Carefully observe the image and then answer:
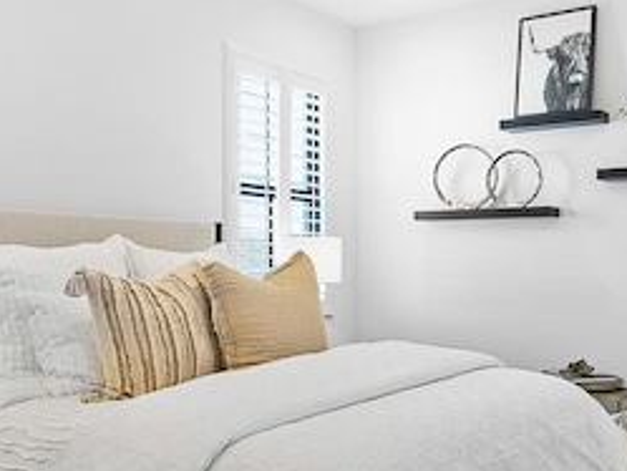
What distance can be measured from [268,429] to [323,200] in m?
3.25

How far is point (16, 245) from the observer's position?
10.9 ft

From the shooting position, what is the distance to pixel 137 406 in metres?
2.30

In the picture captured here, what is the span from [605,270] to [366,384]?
2443 millimetres

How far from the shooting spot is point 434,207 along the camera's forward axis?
512 centimetres

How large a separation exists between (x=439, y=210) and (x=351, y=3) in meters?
1.38

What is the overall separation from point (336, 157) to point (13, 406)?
3134 millimetres

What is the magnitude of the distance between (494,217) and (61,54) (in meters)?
2.54

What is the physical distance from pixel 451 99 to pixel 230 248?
1709mm

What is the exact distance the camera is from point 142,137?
407cm

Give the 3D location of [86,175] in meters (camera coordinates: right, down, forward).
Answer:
(-1.01, -0.27, 3.81)

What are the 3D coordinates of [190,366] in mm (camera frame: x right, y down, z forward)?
(-409, 447, 2784)

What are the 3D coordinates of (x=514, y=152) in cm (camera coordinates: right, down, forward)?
(121, -50, 475)

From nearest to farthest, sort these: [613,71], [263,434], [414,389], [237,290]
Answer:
[263,434] < [414,389] < [237,290] < [613,71]

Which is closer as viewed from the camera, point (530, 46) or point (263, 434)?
point (263, 434)

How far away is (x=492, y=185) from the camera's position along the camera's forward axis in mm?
4817

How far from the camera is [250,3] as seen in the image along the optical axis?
4.68 metres

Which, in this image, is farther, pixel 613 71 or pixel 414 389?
pixel 613 71

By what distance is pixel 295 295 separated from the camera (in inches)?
126

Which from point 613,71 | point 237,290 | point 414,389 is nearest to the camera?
point 414,389

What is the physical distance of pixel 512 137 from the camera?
4796 mm

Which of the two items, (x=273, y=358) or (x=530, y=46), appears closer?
(x=273, y=358)

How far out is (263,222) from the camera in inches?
186
